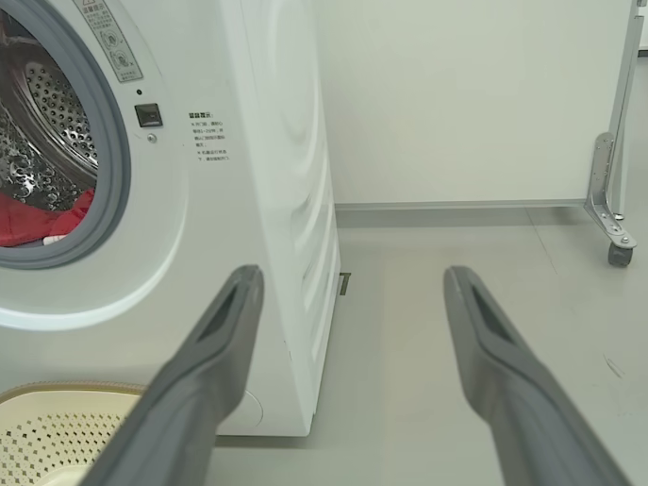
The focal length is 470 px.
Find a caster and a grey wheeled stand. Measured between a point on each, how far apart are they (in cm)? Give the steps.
Caster: pixel (619, 253), depth ≈ 90.9 cm
Grey wheeled stand: pixel (597, 208), depth ≈ 102.4 cm
Gap across the image ≈ 9.9 cm
Depth gap = 102.4 − 90.9 = 11.5 cm
Total distance = √(gap across the image² + depth gap²) = √(9.9² + 11.5²) = 15.2 cm
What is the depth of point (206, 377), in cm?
7.5
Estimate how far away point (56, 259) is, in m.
0.51
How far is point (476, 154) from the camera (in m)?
1.01
